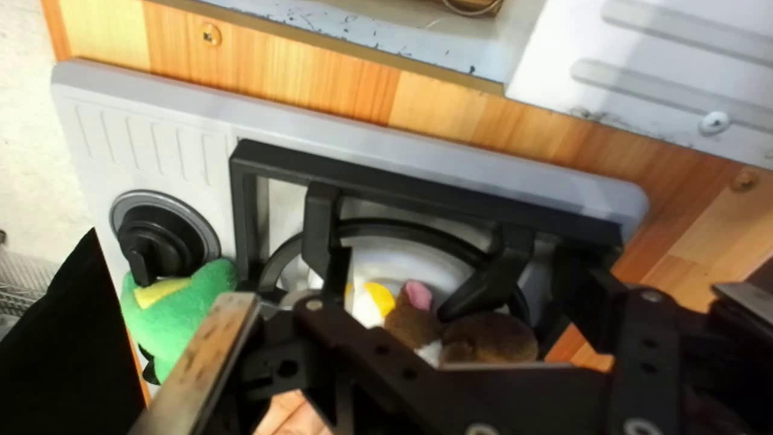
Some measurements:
Grasp planning: width of the knob?
Answer: 3.2 cm
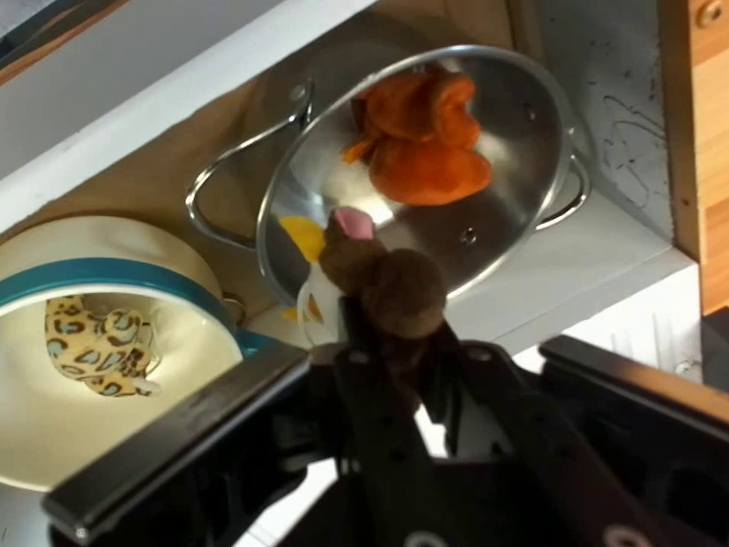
Grasp planning: width of the leopard-spotted plush at (97, 349)?
Answer: 5.3 cm
